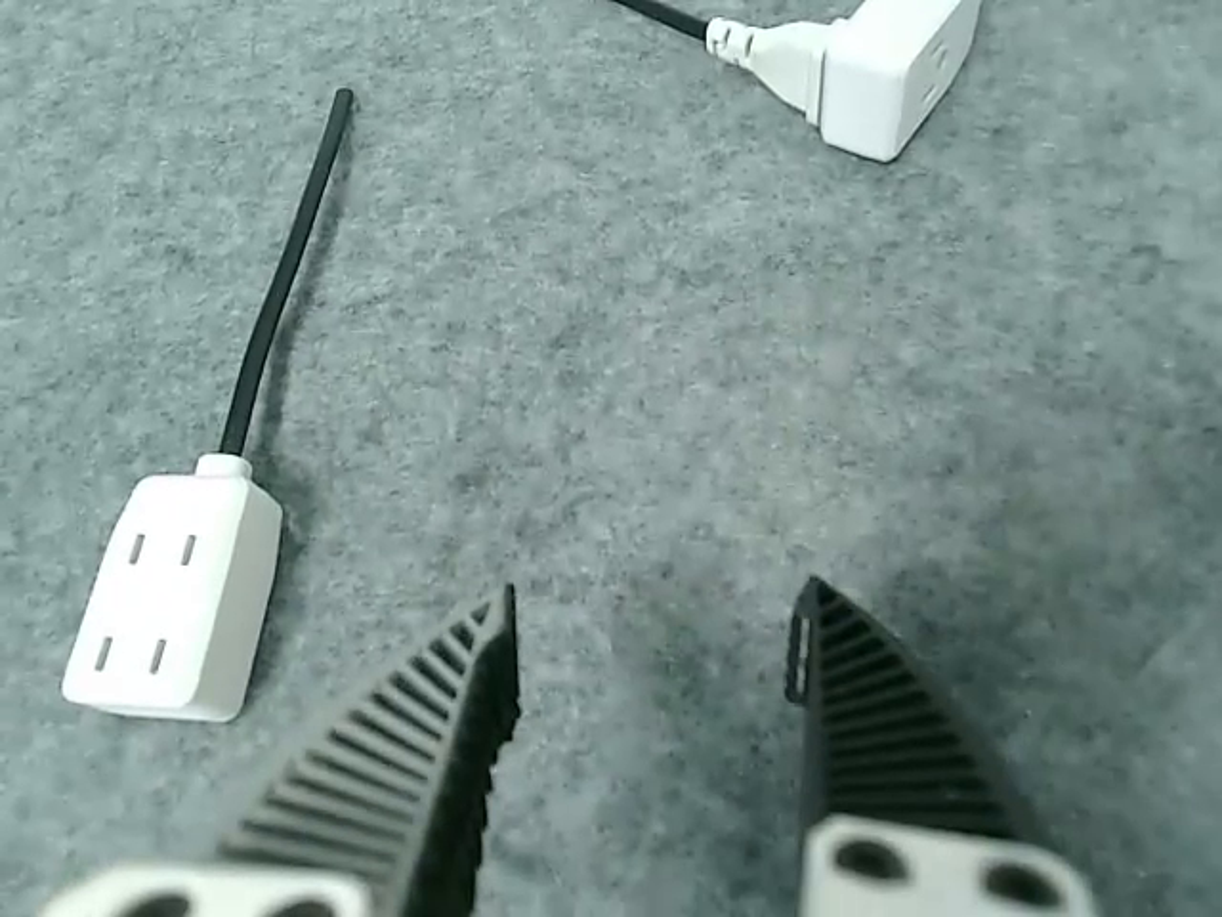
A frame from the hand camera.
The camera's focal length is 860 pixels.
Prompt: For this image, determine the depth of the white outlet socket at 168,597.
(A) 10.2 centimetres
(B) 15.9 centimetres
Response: (B) 15.9 centimetres

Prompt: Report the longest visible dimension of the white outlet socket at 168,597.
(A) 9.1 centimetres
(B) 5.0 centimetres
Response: (B) 5.0 centimetres

